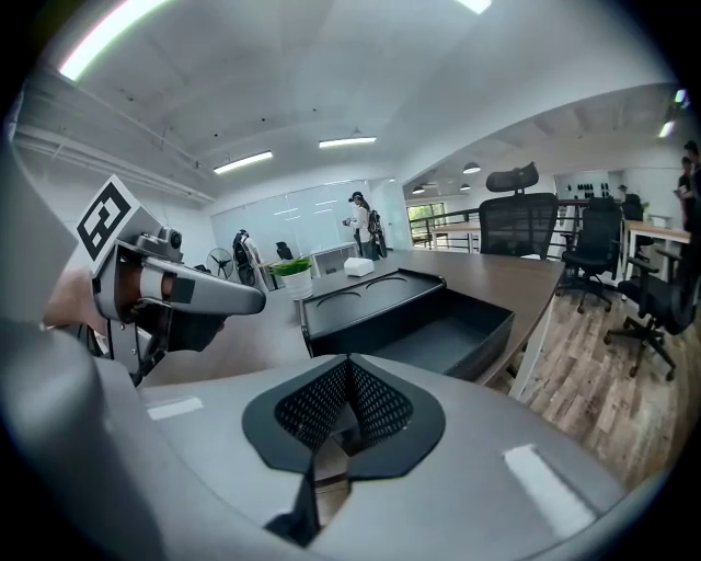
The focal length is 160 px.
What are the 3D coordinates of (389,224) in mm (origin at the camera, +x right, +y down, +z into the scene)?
(1203, -1611, 4998)

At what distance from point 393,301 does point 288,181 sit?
444.7 centimetres

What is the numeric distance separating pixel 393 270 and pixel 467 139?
3.094m

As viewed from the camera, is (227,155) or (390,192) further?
(390,192)

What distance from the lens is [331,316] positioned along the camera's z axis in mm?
249

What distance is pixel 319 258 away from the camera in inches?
144.80

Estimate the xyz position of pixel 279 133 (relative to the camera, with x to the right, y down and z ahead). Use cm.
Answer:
(-153.5, -307.3, 275.7)

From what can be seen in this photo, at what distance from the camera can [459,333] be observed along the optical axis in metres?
0.226

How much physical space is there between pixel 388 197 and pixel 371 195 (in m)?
0.542

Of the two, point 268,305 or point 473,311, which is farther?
point 268,305

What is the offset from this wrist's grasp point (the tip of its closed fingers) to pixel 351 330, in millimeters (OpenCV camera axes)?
(7, 22, 113)

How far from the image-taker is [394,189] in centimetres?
438.2

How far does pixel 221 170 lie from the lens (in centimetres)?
256.8

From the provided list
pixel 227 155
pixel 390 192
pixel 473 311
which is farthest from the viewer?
pixel 390 192

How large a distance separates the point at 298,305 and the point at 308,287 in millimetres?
76

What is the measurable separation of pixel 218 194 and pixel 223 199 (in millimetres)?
238

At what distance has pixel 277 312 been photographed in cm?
49.1

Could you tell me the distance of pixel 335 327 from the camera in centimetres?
21.7

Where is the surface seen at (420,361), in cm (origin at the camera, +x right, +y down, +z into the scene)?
(9.4, 11.6, 20.0)

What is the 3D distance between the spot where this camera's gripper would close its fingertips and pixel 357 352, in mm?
136

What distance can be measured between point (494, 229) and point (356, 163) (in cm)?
411.7

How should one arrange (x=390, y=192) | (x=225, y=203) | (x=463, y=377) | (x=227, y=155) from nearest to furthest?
(x=463, y=377) → (x=227, y=155) → (x=225, y=203) → (x=390, y=192)

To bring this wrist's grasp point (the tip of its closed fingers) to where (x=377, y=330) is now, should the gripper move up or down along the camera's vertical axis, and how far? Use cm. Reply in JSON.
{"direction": "down", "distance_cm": 2.7}

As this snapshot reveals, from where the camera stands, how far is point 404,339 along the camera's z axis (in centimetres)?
25.0

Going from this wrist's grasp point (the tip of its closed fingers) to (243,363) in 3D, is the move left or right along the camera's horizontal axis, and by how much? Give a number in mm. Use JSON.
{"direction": "left", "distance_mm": 201}

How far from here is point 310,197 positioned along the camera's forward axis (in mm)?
3829
